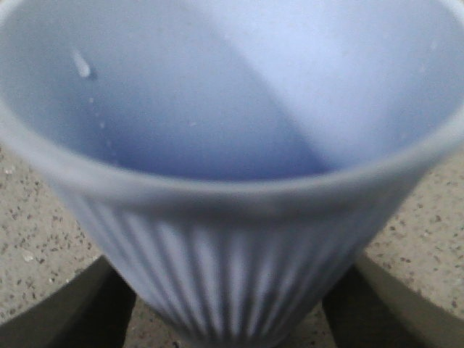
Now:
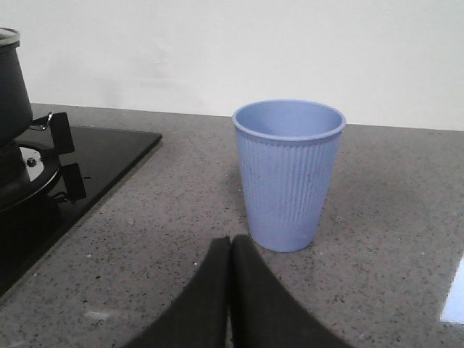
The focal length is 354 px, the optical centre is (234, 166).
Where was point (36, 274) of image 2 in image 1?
out of view
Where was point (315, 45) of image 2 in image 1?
out of view
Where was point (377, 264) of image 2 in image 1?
out of view
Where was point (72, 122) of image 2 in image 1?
out of view
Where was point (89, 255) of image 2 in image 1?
out of view
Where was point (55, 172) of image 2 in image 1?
out of view
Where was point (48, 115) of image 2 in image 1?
out of view
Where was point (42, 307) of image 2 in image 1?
out of view
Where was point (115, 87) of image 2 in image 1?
out of view
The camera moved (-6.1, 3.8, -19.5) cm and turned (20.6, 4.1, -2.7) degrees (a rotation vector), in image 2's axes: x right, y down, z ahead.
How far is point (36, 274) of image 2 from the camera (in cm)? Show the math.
Same point in image 1: out of view, so can't triangulate
Estimated depth: about 27.2 cm
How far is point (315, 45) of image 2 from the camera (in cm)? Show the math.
Same point in image 1: out of view, so can't triangulate
Estimated depth: about 48.7 cm
